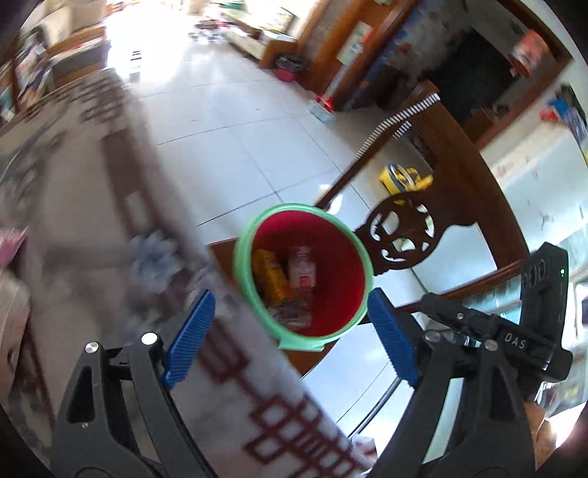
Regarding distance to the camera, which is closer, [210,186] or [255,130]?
[210,186]

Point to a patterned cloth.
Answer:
(92,221)

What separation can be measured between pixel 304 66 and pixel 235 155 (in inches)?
56.11

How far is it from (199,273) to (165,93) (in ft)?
5.85

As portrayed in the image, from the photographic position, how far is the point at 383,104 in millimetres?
2576

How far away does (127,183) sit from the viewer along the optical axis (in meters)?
0.22

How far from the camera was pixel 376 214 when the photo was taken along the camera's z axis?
19.76 inches

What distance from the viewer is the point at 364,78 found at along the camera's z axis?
1.71 metres

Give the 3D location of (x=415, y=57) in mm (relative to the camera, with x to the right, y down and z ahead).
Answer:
(1459, -2055, 1789)

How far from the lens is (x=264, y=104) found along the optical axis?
1.64m

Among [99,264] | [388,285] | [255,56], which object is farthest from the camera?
[255,56]

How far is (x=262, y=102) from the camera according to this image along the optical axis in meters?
1.65

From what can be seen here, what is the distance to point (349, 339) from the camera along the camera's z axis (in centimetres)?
106.9

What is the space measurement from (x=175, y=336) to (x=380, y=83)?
2737 mm

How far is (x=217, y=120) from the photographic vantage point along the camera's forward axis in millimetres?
1368

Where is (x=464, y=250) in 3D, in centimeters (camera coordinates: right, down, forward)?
(111.0, 12.3, 115.1)

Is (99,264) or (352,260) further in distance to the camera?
(352,260)

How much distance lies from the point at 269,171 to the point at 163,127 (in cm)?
77.1
